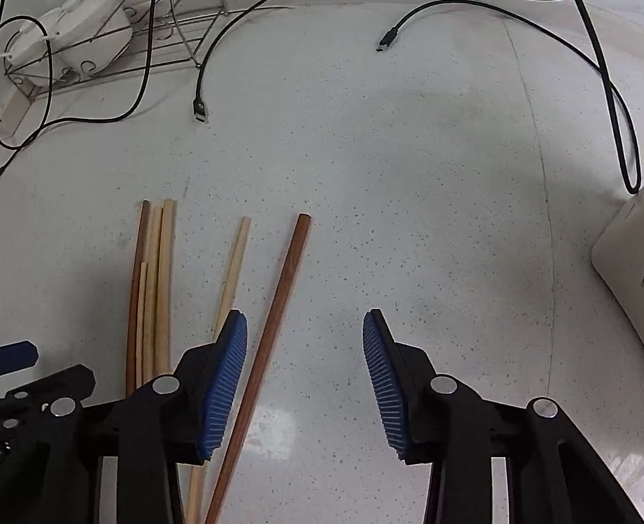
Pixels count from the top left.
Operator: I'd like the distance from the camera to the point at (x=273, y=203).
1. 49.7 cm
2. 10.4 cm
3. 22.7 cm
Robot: 3.
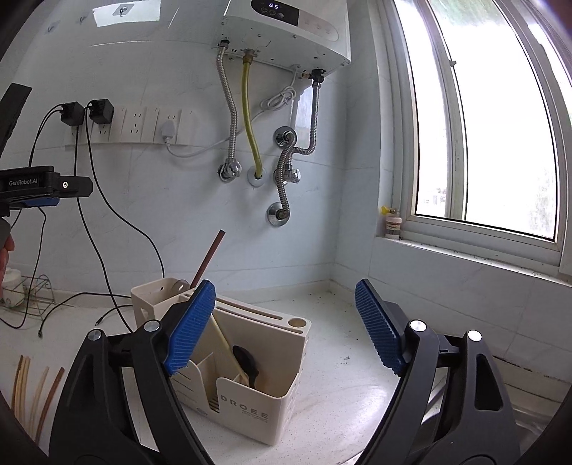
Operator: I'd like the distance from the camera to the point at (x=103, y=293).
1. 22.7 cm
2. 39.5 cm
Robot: 2.
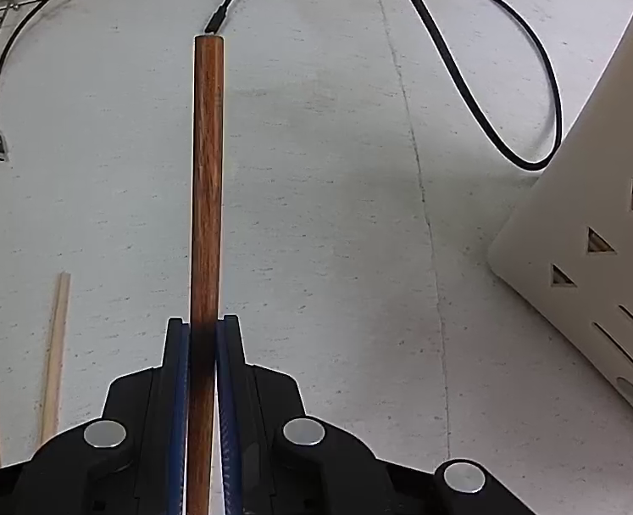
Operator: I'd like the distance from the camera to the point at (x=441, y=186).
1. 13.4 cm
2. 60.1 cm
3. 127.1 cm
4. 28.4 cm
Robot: 4.
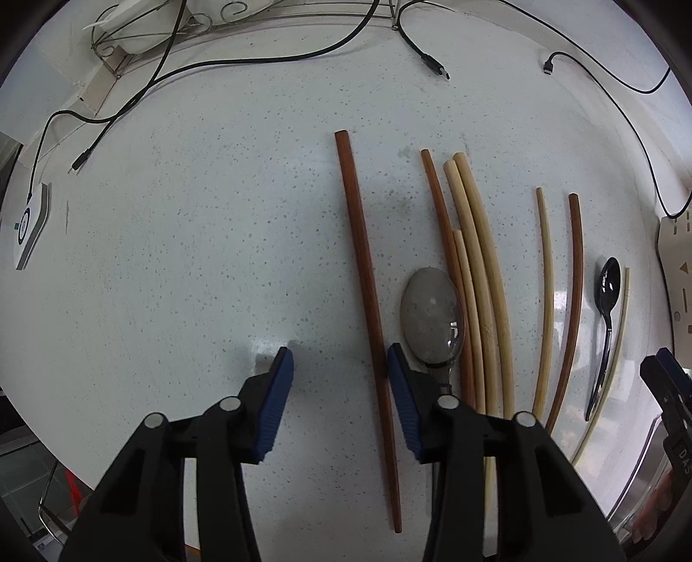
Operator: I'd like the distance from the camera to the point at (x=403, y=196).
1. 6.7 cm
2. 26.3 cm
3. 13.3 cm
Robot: 3.
